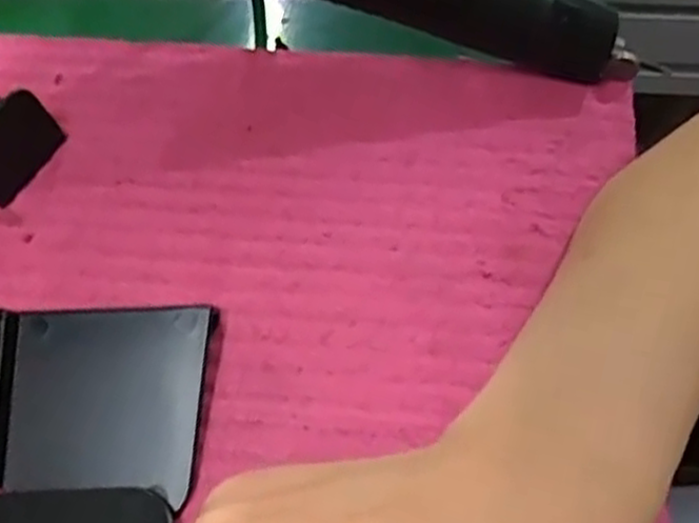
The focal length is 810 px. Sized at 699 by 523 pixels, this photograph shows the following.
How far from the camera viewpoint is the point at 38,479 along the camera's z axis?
0.857 feet

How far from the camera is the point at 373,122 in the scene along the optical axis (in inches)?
13.00

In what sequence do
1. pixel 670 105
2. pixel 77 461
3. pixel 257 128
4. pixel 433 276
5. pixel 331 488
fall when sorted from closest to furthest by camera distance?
pixel 331 488
pixel 77 461
pixel 433 276
pixel 257 128
pixel 670 105

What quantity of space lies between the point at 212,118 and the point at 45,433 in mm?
139

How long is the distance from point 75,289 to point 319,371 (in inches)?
3.76

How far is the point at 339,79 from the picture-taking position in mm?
340

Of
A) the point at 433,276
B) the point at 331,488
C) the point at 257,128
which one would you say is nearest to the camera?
the point at 331,488

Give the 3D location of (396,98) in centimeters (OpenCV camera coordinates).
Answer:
(1.9, -6.8, 33.5)

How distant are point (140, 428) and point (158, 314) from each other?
3.8 cm

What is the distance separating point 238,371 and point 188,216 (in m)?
0.067

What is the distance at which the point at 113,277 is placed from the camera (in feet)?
0.982

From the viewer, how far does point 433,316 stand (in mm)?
289

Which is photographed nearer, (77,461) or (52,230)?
(77,461)

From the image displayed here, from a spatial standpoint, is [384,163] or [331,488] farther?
[384,163]

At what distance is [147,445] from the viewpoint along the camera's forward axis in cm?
26.6

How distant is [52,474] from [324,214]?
13.0cm

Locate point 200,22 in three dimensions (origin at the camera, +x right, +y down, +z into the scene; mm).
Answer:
(-72, -116, 389)

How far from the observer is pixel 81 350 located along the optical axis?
0.273m

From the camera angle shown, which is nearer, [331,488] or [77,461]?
[331,488]

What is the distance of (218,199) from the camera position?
0.315 m

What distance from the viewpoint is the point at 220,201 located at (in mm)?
315

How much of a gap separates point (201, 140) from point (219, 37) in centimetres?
8.6

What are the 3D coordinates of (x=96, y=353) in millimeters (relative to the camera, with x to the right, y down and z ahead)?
(-84, 30, 273)
